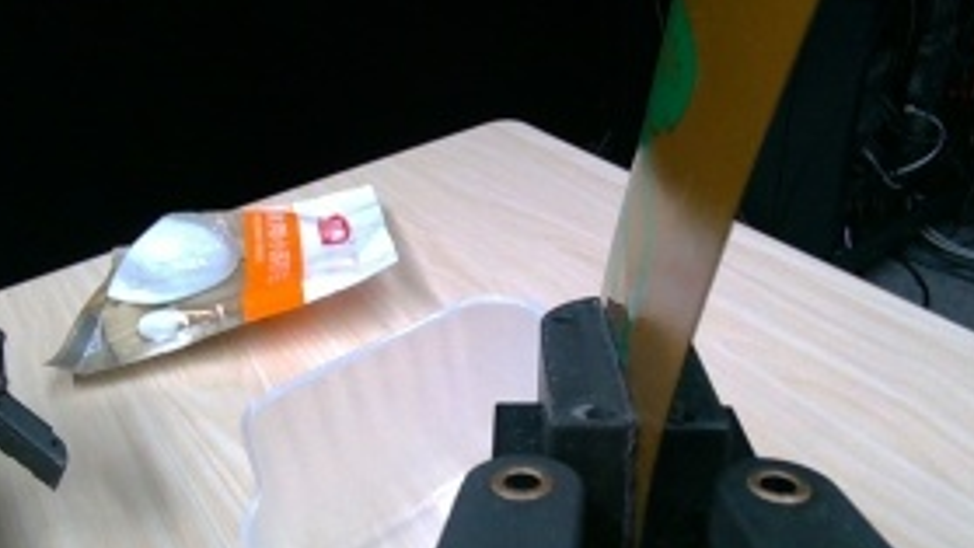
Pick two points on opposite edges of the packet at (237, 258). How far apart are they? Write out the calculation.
Actual span ≈ 20.2 cm
Opposite edges: (77, 315), (377, 210)
Apparent span = √((377 − 77)² + (315 − 210)²) = 318 px
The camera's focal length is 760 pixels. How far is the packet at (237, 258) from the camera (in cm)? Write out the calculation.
Distance = focal length × actual span / apparent span = 760 × 20.2 / 318 = 48.3 cm
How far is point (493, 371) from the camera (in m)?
0.343
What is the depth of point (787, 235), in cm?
149.2
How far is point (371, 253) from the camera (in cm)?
49.1
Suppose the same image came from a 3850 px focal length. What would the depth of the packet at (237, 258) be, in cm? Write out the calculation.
Distance = focal length × actual span / apparent span = 3850 × 20.2 / 318 = 244.6 cm
